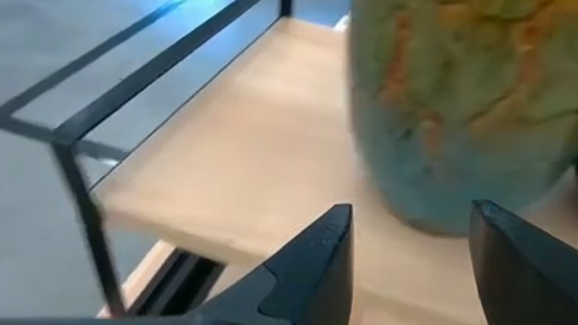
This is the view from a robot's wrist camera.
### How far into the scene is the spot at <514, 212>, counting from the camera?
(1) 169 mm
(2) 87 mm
1

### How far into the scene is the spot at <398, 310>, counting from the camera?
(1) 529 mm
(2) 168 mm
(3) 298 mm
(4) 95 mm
2

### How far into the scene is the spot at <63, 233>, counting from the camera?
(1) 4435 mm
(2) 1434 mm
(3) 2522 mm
2

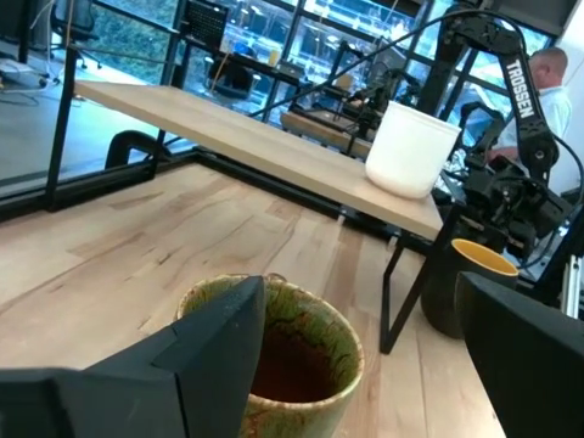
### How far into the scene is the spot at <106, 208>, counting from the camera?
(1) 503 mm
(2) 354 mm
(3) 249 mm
1

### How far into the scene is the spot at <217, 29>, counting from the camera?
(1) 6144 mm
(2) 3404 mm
2

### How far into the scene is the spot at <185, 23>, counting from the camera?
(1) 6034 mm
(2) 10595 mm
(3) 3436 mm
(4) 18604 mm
3

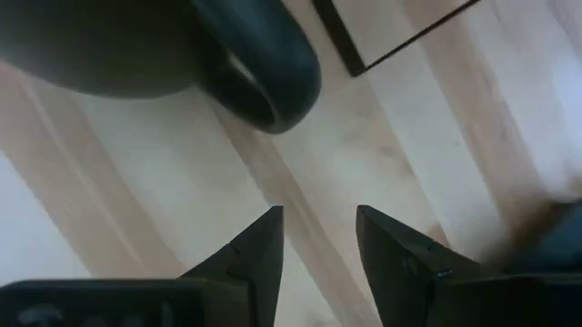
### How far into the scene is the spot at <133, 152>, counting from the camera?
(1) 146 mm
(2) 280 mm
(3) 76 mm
1

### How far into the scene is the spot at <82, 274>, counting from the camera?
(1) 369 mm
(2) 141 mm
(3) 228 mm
2

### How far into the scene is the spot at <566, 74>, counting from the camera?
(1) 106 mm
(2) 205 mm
2

